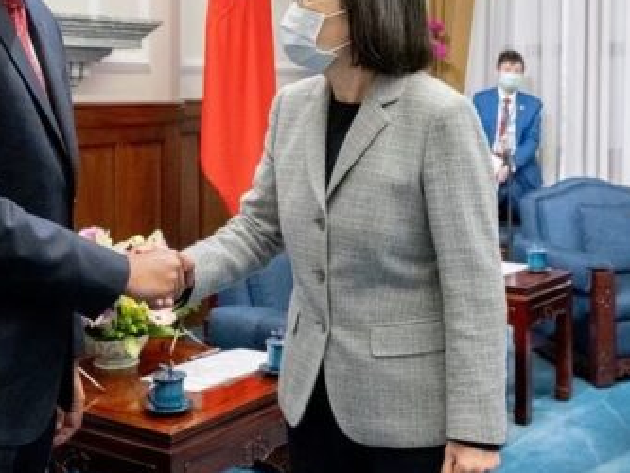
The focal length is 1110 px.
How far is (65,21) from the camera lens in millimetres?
4172

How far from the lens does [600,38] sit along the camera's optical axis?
644cm

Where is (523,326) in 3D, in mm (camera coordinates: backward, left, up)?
(-4350, -803, -347)

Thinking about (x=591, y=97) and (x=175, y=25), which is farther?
(x=591, y=97)

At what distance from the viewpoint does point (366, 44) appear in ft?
5.40

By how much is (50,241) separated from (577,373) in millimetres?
4038

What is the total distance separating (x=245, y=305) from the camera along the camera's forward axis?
4040 mm

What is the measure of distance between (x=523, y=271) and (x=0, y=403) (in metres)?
3.63

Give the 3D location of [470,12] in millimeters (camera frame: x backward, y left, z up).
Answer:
(-6748, -939, 1361)

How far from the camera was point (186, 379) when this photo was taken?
2950 mm

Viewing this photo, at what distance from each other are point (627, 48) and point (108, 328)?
14.0 ft

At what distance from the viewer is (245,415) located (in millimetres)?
2760

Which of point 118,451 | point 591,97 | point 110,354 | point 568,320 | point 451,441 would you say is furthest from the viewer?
point 591,97

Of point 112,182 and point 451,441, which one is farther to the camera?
point 112,182

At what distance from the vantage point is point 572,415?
4.47m

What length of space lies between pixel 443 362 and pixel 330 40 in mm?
511

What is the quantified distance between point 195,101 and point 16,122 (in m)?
4.22

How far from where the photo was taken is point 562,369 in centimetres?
470

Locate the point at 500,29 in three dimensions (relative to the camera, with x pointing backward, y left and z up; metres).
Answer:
(-6.73, -1.12, 1.25)

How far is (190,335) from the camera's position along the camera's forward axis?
3.56 metres

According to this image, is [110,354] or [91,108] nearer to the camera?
[110,354]

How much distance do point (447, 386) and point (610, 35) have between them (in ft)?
17.1

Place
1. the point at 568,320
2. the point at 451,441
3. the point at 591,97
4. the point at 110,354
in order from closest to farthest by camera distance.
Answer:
the point at 451,441 < the point at 110,354 < the point at 568,320 < the point at 591,97
